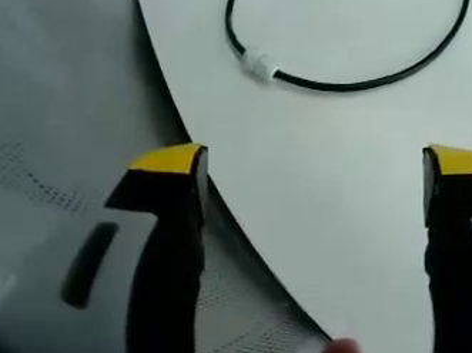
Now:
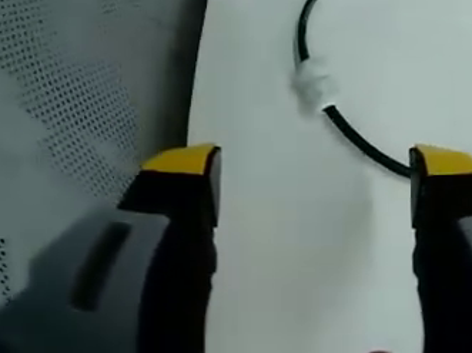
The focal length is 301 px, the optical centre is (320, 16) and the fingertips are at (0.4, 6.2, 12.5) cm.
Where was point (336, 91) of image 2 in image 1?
[275, 60]
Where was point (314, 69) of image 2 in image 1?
[253, 53]
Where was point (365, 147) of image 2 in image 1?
[313, 84]
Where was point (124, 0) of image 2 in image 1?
[93, 85]
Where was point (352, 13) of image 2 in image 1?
[263, 8]
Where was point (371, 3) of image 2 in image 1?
out of view
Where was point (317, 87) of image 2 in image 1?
[261, 64]
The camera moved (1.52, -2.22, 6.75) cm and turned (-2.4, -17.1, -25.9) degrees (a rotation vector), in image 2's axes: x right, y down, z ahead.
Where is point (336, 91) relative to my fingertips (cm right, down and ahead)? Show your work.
In image 1: (275, 60)
Lens distortion: small
With the camera's turn undone = (275, 60) rotated by (2.4, 17.1, 25.9) degrees = (351, 43)
Parallax in y = 43 - 91 = -48 px
Pixels from centre = 43 - 16 = 27 px
Depth = (focal length · move down - pixels from centre · move ahead) / parallax = (301 · (-2.22) - 27 · 6.75) / (-48) = (-668.22 - 182.25) / (-48) = -850.47 / (-48) = 17.7 cm
Right of the camera = (x - centre x) · depth / focal length = (336 - 320) · 17.7 / 301 = 0.9 cm
Down from the camera = (y - centre y) · depth / focal length = (91 - 16) · 17.7 / 301 = 4.4 cm
Offset = (right, down, depth) - fingertips = (0.9, 4.4, 17.7) - (0.4, 6.2, 12.5) = (0.5, -1.8, 5.2) cm
Between the fingers? no
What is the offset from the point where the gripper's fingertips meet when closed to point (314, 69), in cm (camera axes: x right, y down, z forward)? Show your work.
In image 1: (253, 53)
Lens distortion: small
With the camera's turn undone = (253, 53) rotated by (2.4, 17.1, 25.9) degrees = (335, 28)
Parallax in y = 28 - 69 = -41 px
Pixels from centre = 28 - 16 = 12 px
Depth = (focal length · move down - pixels from centre · move ahead) / parallax = (301 · (-2.22) - 12 · 6.75) / (-41) = (-668.22 - 81) / (-41) = -749.22 / (-41) = 18.3 cm
Right of the camera = (x - centre x) · depth / focal length = (314 - 320) · 18.3 / 301 = -0.4 cm
Down from the camera = (y - centre y) · depth / focal length = (69 - 16) · 18.3 / 301 = 3.2 cm
Offset = (right, down, depth) - fingertips = (-0.4, 3.2, 18.3) - (0.4, 6.2, 12.5) = (-0.8, -3.0, 5.8) cm
Between the fingers? no
